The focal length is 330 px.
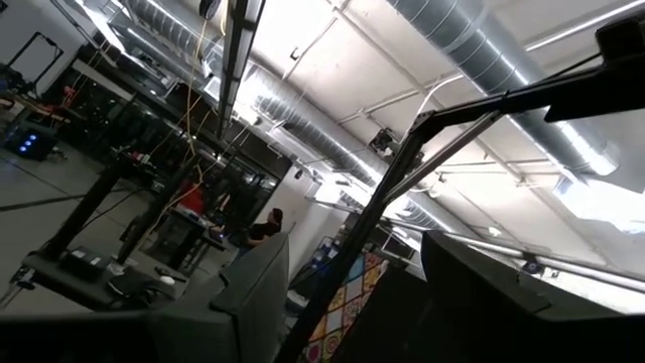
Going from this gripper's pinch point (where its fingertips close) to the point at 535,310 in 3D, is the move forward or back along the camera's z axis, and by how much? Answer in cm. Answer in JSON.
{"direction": "back", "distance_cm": 5.2}

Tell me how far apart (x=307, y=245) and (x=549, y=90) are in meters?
5.435

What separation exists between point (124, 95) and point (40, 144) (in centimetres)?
140.0

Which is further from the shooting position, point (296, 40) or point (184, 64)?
point (184, 64)

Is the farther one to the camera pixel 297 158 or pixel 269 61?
pixel 297 158

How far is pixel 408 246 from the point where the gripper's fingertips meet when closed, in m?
5.911

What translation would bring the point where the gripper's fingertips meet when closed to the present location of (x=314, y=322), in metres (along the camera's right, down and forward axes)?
(-0.033, 0.290, 0.625)

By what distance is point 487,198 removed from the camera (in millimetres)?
4090

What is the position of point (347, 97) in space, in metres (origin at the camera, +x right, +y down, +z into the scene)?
(0.276, -1.097, 4.099)

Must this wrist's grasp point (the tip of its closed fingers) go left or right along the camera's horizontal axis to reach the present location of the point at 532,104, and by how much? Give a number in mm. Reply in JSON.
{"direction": "right", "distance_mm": 328}

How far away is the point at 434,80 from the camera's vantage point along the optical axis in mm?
2957

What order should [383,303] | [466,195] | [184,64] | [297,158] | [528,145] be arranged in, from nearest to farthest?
[528,145], [383,303], [466,195], [184,64], [297,158]

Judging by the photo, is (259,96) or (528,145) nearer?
(528,145)

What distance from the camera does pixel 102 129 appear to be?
5.290m

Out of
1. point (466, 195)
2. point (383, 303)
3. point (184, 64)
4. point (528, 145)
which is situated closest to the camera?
point (528, 145)

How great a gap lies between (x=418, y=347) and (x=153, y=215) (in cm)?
264.5

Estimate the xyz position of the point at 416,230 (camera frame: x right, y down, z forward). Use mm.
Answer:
(1435, 714, 5118)

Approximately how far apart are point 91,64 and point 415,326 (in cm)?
619.8

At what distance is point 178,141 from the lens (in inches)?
220.55

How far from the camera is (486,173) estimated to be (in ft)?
11.896

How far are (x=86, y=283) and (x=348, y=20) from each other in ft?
8.810

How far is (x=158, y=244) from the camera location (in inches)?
138.64

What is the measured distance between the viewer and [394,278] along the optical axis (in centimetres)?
357.5

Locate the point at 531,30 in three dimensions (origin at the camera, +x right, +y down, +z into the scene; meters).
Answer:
(1.250, -0.933, 1.957)

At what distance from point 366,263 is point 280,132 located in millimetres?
2611

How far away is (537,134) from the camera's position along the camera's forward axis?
1.932 m

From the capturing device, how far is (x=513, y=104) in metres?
0.562
